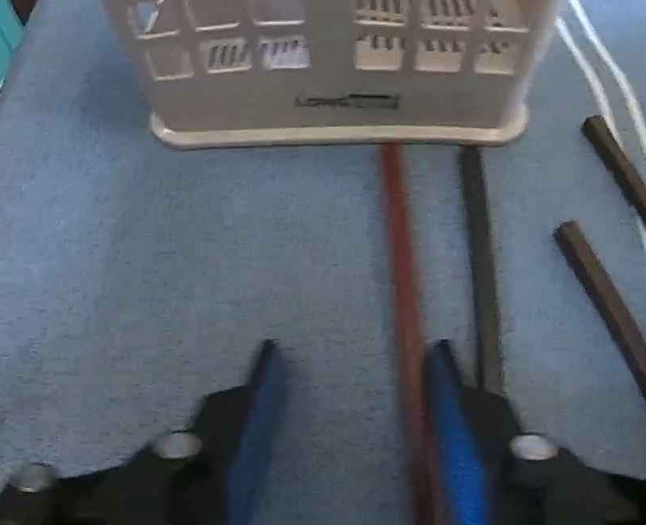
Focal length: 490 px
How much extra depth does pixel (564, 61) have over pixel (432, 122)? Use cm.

About 2.1 centimetres further away.

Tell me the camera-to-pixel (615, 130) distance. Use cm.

Estimated at 14.3 centimetres.

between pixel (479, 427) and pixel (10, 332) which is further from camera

Farther: pixel (10, 332)

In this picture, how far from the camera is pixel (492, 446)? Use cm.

Pixel (492, 446) sits about 7.9 centimetres away.

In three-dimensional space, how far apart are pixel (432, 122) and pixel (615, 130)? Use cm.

approx 6.9 centimetres

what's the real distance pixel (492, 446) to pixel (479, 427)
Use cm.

0.6 centimetres or so.

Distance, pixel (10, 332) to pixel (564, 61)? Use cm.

Close to 20.6 centimetres.

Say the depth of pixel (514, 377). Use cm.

11.2 centimetres or so.

